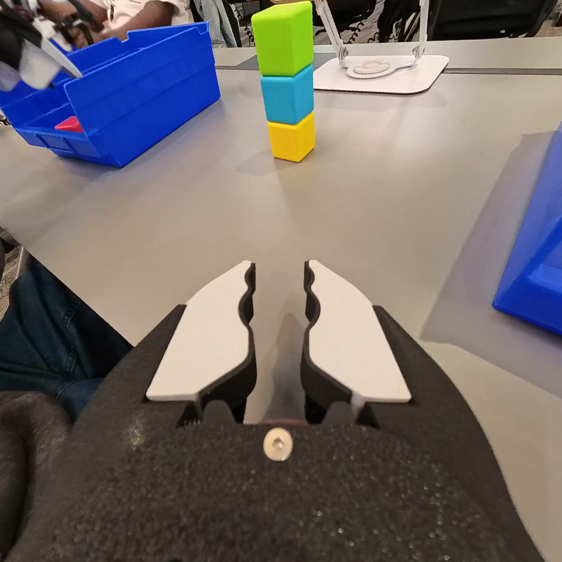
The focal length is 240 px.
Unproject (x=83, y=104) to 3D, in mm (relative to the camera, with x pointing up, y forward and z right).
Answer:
(215, 287, -240)

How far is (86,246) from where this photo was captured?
0.848ft

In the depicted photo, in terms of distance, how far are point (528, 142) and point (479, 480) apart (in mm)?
357

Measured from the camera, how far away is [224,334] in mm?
80

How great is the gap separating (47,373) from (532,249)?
468 mm

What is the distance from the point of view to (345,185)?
0.256 meters

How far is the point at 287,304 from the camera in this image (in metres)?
0.181

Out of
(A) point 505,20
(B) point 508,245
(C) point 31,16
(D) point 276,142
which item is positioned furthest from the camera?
(A) point 505,20

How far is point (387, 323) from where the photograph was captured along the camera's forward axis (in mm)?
85

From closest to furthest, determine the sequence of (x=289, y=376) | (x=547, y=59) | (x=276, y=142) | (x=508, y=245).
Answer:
(x=289, y=376) → (x=508, y=245) → (x=276, y=142) → (x=547, y=59)

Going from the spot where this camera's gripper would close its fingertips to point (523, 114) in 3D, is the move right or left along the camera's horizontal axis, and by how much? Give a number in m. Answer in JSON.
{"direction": "right", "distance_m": 0.293}

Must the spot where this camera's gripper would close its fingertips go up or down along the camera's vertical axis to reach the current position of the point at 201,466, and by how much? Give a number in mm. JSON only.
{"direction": "down", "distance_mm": 46}

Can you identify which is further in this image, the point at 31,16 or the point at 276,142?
the point at 31,16

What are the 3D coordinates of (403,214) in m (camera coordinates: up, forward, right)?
(0.062, 0.218, 0.113)

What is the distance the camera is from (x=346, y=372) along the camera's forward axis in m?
0.068

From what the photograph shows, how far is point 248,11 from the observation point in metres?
3.152

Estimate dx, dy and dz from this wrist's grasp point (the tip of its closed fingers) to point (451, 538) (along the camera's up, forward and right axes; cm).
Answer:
(-5.1, -10.5, 2.8)

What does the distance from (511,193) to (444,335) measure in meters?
0.165

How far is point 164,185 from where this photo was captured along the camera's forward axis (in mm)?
310

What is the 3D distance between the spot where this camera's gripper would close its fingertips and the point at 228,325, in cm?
6.8

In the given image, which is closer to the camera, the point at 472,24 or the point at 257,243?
the point at 257,243

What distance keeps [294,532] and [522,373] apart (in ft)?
0.538

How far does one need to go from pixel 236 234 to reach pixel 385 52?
559 millimetres

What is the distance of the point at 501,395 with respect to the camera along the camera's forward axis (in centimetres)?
12.8

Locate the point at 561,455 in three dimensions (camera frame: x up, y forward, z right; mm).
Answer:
(-83, 112, 133)

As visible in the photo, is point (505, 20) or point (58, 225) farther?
point (505, 20)

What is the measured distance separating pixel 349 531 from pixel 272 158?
1.116 feet
